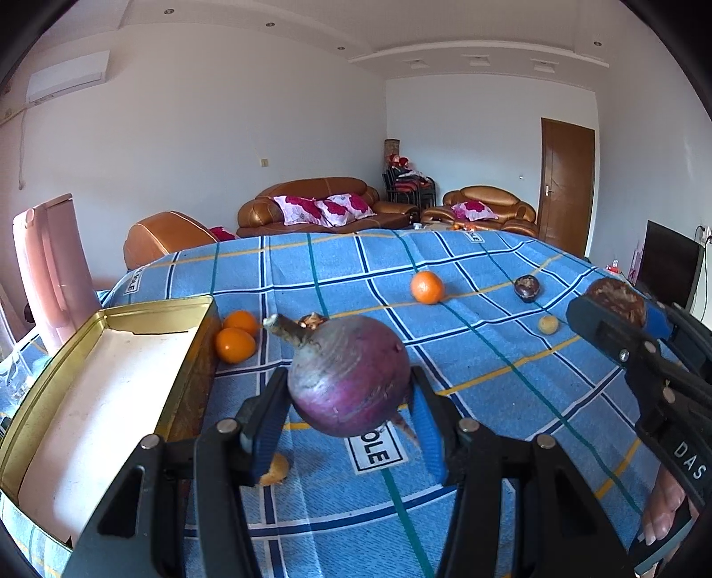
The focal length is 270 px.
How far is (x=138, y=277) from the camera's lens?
0.354m

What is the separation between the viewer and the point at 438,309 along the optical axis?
13.33 inches

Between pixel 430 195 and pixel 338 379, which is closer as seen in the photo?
pixel 338 379

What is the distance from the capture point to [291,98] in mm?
2474

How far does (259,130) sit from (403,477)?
311.1 cm

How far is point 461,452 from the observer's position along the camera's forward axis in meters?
0.068

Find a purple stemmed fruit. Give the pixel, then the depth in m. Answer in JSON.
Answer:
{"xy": [349, 378], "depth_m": 0.090}

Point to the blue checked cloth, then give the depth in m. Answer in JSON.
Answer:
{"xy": [511, 355], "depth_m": 0.244}

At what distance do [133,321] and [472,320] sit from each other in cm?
43.2

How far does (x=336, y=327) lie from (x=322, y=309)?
24.4 cm

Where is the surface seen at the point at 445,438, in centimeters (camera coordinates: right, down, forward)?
(2.9, 4.0, 7.1)

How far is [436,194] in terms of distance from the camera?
3.965m

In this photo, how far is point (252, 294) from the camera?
36.4 cm

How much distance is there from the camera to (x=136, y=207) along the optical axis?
1.686m

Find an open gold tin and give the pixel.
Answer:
(89,400)

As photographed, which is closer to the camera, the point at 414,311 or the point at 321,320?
the point at 321,320

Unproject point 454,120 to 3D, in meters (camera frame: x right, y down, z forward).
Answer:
(1.653, -2.855, 3.287)

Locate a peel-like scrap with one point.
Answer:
(276, 471)

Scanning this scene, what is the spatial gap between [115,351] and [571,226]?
4694mm

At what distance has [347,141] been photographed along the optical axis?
3.378 meters

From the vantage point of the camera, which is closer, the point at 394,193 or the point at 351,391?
the point at 351,391
